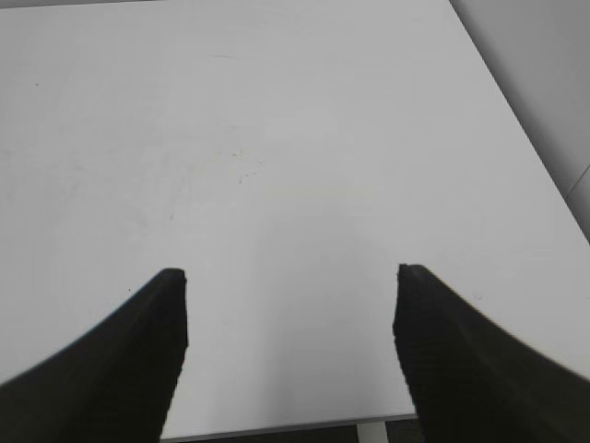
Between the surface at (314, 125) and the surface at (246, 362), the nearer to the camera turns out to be the surface at (246, 362).
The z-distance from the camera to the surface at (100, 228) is 42.4 centimeters.
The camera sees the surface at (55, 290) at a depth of 38.6 centimeters.
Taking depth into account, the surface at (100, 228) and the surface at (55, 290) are 6.6 centimeters apart.
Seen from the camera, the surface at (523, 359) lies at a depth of 7.7 centimeters.
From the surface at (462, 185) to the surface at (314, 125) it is 17.0 centimeters.
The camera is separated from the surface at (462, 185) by 46.0 centimeters.
